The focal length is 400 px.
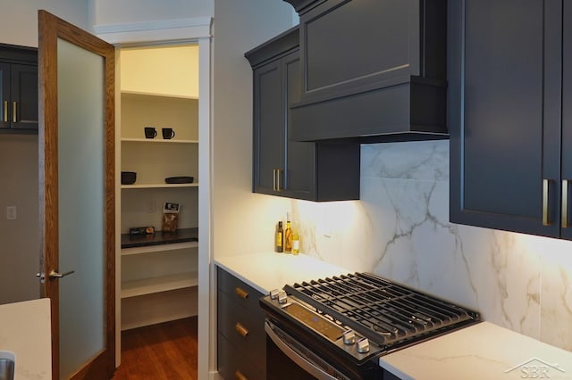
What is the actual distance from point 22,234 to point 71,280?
1241 millimetres

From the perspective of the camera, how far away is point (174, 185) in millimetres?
3605

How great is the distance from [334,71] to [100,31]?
191 cm

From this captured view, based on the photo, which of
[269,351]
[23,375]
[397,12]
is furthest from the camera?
[269,351]

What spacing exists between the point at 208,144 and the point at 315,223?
889 millimetres

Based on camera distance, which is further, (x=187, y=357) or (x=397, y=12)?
(x=187, y=357)

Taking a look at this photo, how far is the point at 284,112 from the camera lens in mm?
2430

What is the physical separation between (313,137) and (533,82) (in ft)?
3.01

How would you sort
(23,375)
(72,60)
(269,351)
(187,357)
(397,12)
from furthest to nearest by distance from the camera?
1. (187,357)
2. (72,60)
3. (269,351)
4. (397,12)
5. (23,375)

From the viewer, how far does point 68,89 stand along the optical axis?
235 cm

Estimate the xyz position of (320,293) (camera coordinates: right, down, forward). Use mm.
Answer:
(160, 485, 1848)

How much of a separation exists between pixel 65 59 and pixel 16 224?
168 cm

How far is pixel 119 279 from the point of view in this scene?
2871mm

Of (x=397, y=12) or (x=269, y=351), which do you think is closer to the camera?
(x=397, y=12)

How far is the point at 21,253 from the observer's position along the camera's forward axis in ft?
10.7

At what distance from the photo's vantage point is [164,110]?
385 centimetres

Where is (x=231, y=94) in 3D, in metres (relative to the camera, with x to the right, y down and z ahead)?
(-0.37, -0.65, 2.69)

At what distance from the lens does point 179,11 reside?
8.74 feet

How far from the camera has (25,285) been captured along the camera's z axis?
10.8 feet

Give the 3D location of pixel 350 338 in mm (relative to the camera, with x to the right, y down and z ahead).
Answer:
(224, 514, 1369)

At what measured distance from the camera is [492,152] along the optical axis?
1246 millimetres

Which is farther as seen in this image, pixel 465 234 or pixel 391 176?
pixel 391 176

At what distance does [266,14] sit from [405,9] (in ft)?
5.24
